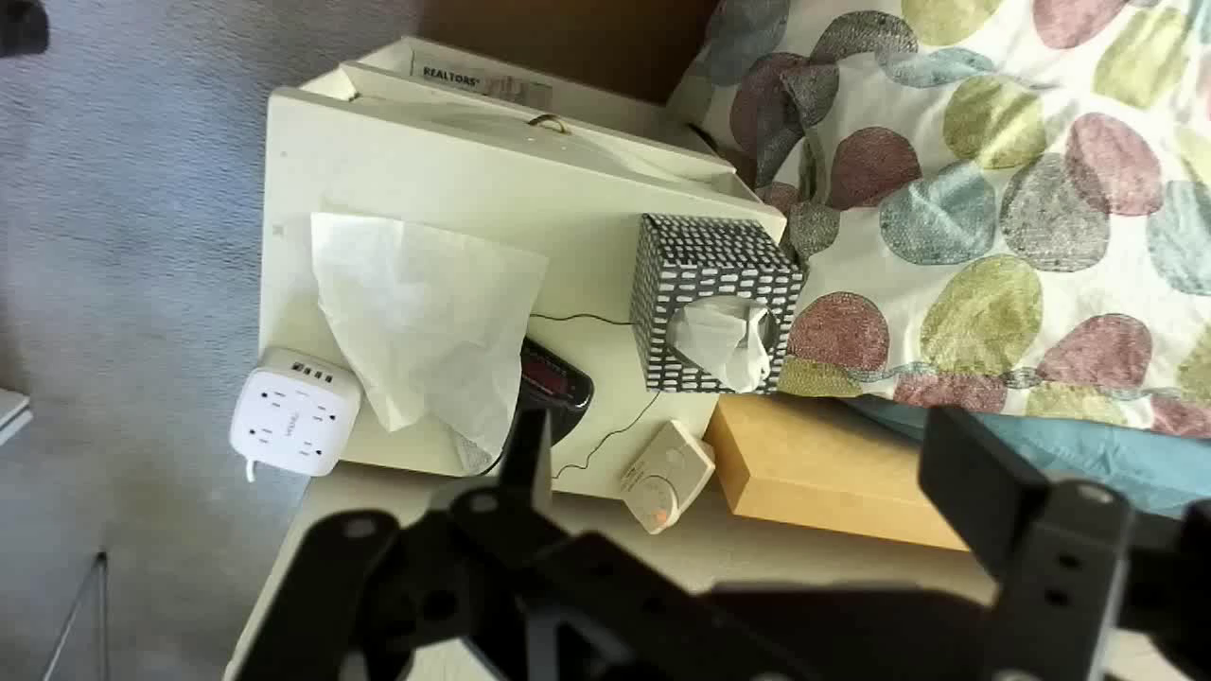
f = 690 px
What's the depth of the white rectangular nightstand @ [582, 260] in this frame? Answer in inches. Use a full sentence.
Measured from the camera, the white rectangular nightstand @ [582, 260] is 25.5 inches away.
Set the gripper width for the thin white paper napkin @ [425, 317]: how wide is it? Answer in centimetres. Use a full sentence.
The width across the thin white paper napkin @ [425, 317] works out to 18.4 centimetres.
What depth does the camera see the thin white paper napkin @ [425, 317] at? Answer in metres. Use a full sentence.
The thin white paper napkin @ [425, 317] is at a depth of 0.651 metres.
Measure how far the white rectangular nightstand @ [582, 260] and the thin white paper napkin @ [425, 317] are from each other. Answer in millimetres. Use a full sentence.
The 3D distance between the white rectangular nightstand @ [582, 260] and the thin white paper napkin @ [425, 317] comes to 157 millimetres.
